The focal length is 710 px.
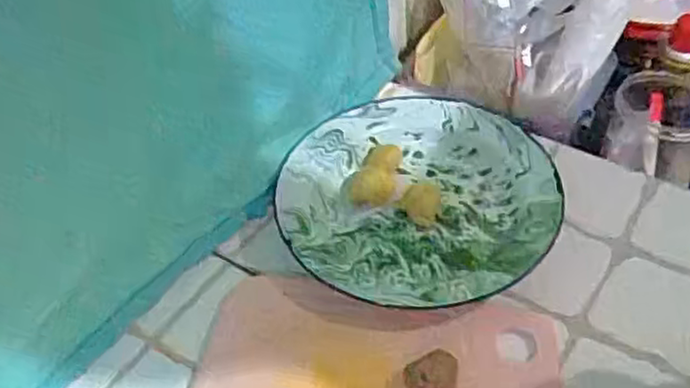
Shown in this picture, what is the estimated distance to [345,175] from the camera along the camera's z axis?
1.953 feet

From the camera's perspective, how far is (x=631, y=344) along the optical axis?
48.0cm

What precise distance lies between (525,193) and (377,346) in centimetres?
17.1

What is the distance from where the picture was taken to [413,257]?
1.753 feet

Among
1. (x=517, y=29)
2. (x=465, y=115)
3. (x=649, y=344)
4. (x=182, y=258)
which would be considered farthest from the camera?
(x=517, y=29)

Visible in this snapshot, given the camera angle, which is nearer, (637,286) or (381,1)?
(637,286)

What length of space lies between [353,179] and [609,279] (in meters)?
0.205

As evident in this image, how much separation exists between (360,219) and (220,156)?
12.0 cm

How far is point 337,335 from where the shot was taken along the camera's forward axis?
0.484 metres

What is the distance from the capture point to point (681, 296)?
500 mm

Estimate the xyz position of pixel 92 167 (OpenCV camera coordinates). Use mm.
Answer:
(-178, -19, 504)

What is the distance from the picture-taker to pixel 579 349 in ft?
1.570

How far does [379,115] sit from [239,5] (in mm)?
170

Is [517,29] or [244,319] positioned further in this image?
[517,29]

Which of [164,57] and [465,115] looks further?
[465,115]

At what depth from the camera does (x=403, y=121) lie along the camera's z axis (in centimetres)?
60.9

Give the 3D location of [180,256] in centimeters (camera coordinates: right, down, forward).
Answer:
(-12.4, 4.7, 54.0)

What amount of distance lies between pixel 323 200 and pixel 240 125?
9.0 centimetres

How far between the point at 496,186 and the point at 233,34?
0.782ft

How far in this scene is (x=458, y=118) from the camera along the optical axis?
1.963 ft

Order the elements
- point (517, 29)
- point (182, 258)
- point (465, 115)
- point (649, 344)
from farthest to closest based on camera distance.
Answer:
point (517, 29) → point (465, 115) → point (182, 258) → point (649, 344)

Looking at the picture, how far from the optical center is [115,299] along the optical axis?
0.510 meters

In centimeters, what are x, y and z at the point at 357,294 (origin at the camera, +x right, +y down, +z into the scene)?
(0.8, 6.8, 48.5)
